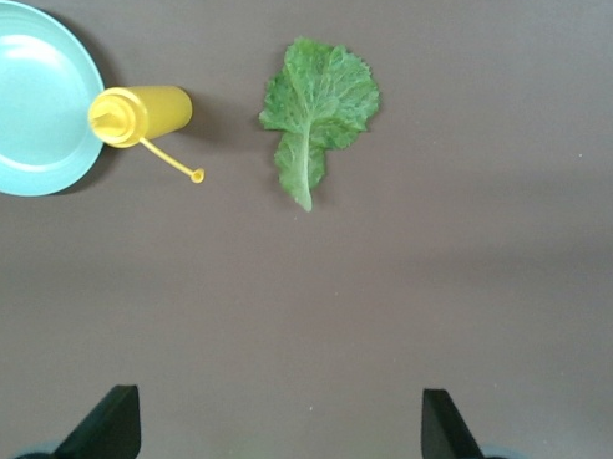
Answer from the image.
- the spot at pixel (156,319) camera range: 603 millimetres
- lens-to-spot at pixel (518,78) distance: 490 millimetres
- the spot at pixel (193,220) depth from viewpoint: 560 millimetres
- the spot at pixel (256,296) z-depth: 585 millimetres
- the spot at pixel (256,296) ↔ the spot at pixel (518,78) distance: 380 millimetres
- camera depth of the spot at pixel (573,193): 523 millimetres
